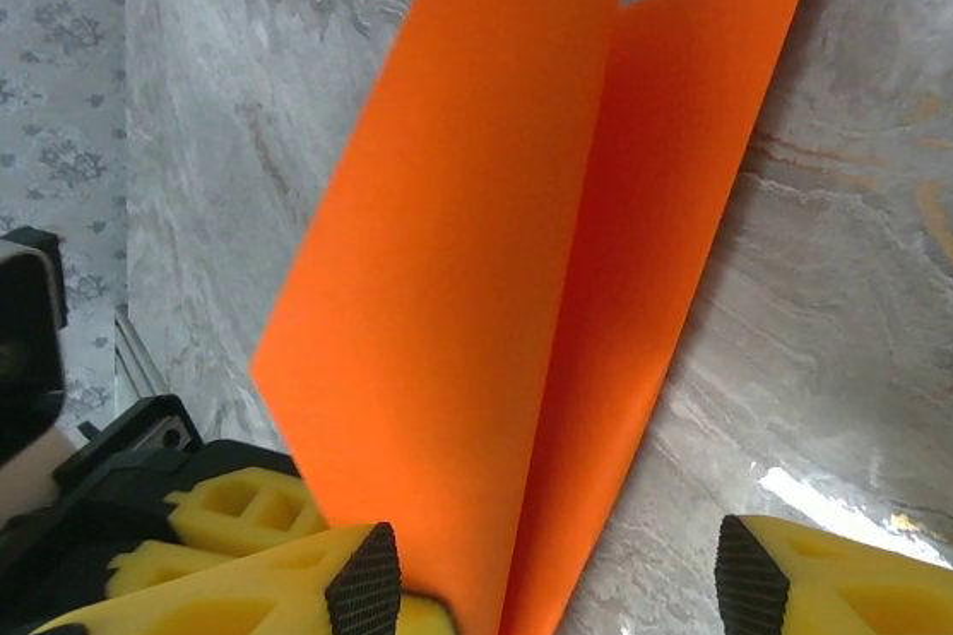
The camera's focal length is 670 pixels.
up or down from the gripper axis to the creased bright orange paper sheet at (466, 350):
Up
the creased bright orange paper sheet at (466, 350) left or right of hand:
Left
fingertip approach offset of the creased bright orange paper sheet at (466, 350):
1.9 cm
